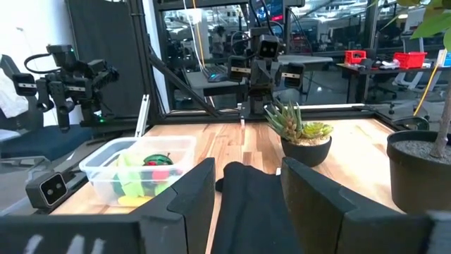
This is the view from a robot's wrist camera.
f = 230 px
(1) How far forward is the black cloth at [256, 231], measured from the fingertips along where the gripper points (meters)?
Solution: 0.138
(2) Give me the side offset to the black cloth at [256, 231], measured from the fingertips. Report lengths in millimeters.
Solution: right 24
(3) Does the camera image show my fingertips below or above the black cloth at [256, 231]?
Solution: above
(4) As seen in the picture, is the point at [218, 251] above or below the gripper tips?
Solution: below
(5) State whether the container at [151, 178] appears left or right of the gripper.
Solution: left
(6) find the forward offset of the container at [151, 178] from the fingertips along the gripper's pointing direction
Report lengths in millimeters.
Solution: 203
